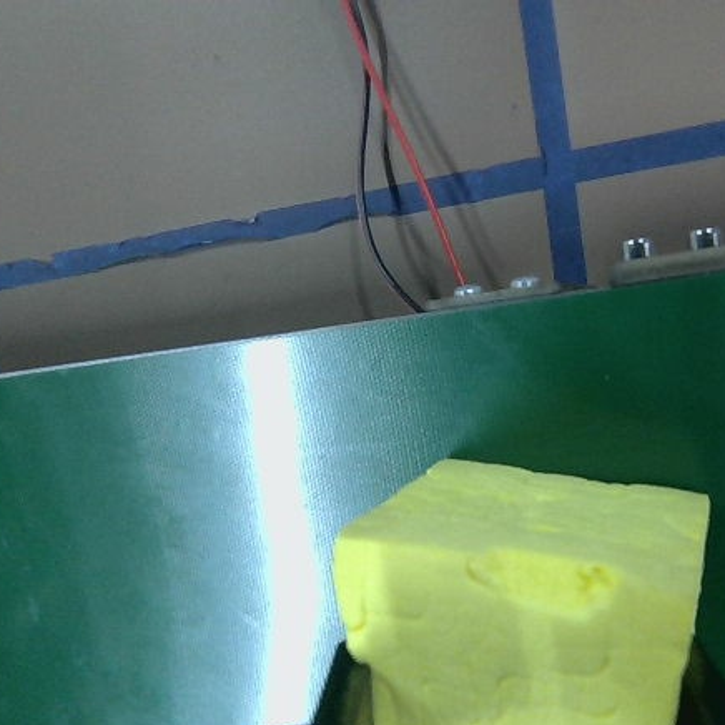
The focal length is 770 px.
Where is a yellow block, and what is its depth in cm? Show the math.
Pixel: (517, 606)
Endpoints: (348, 629), (692, 629)
Size in pixels = 692 − 348 = 344 px
Physical size ≈ 6.0 cm
Depth = focal length × physical size ÷ size in pixels = 770 × 6.0 ÷ 344 = 13.4 cm
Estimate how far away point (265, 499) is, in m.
0.201
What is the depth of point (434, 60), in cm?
24.6
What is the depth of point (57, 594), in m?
0.223
